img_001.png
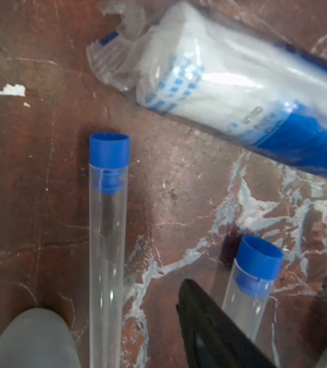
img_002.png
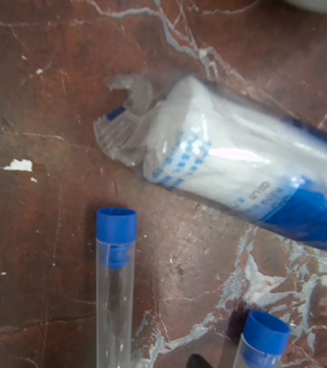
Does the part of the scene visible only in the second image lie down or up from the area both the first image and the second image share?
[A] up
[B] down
[A] up

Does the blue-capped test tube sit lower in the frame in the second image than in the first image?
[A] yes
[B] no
[A] yes

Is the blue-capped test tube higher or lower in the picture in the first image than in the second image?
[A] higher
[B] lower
[A] higher

